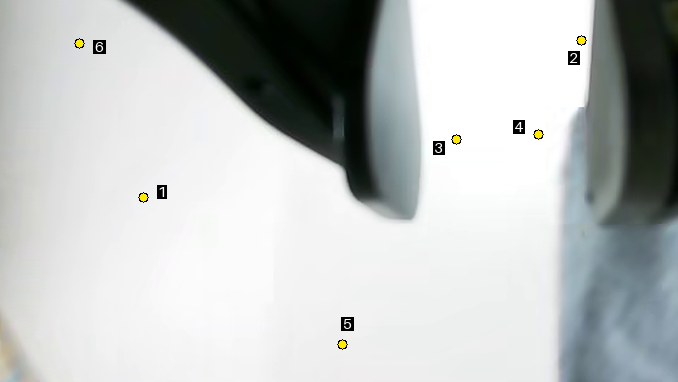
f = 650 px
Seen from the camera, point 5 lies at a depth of 32.7 cm.
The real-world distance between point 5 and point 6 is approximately 32.2 cm.
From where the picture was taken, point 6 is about 52.2 cm away.
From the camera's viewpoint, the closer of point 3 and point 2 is point 2.
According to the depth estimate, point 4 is 21.4 cm from the camera.
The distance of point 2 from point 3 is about 6.8 cm.
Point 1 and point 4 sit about 32.3 cm from each other.
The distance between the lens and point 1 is 47.5 cm.
